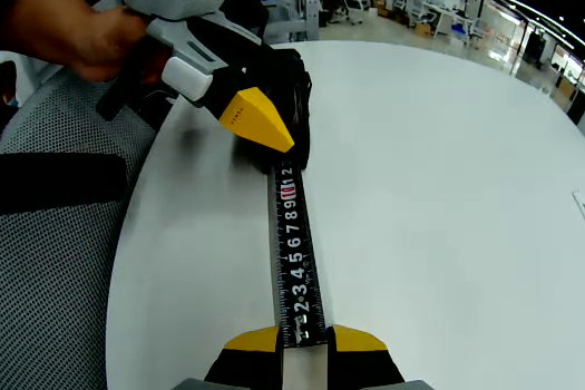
Question: Quick one: is the tape measure under 2 inches wide?
Answer: Yes.

Question: How far does the tape measure lie from the point of view of this shot? No need to be exact. Tell me briefly.
Answer: I'd say 4 inches.

